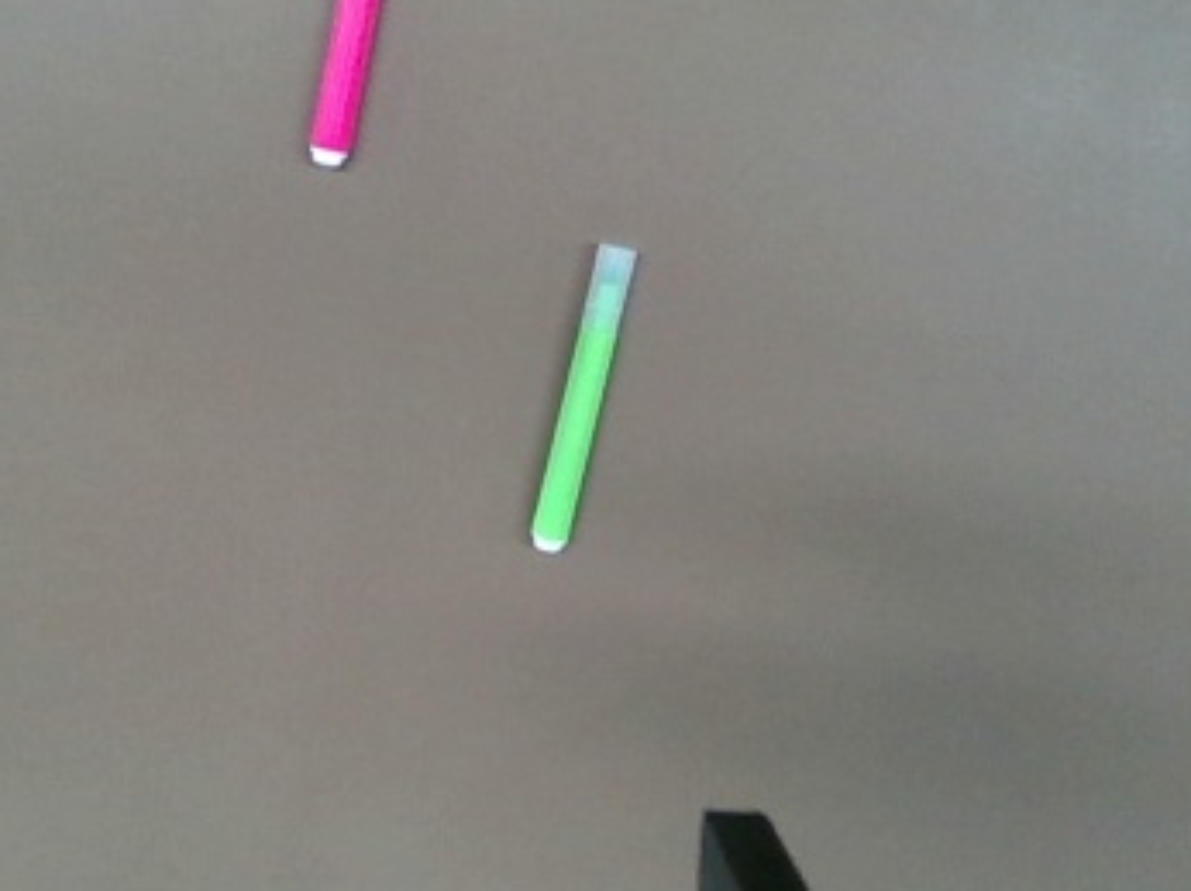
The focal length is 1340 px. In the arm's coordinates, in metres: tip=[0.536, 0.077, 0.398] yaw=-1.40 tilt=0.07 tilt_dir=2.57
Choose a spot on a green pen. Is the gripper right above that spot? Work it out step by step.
Green pen: pixel (614, 259)
Where the gripper would land: (421, 341)
Gap right in the picture ≈ 0.080 m
Gap up in the picture ≈ 0.034 m
Picture right, in the arm's axes = (cos(yaw), sin(yaw)) = (cos(-1.40), sin(-1.40)) = (0.170, -0.985)
Picture up, in the arm's axes = (-sin(yaw), cos(yaw)) = (0.985, 0.170)
Move = gap right × picture right + gap up × picture up = 0.080 × (0.170, -0.985) + 0.034 × (0.985, 0.170) = (0.047, -0.073) m
Goal = tip + move = (0.536, 0.077) + (0.047, -0.073) = (0.583, 0.004) m
Distance to move = √(0.047² + (-0.073)²) = 0.087 m
Lined up (within 0.02 m)? 0.087 ≥ 0.02, so no
